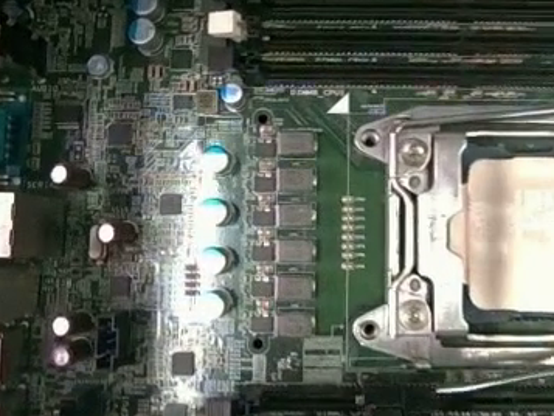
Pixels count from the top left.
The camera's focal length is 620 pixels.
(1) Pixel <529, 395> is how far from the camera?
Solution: The distance between the lens and pixel <529, 395> is 17.2 centimetres.
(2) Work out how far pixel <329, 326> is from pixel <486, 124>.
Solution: Taking depth into account, pixel <329, 326> and pixel <486, 124> are 7.6 centimetres apart.
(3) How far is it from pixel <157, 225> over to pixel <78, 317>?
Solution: A straight line from pixel <157, 225> to pixel <78, 317> would be 3.3 centimetres long.
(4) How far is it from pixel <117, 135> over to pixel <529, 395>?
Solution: As the crow flies, pixel <117, 135> to pixel <529, 395> is 14.5 centimetres.
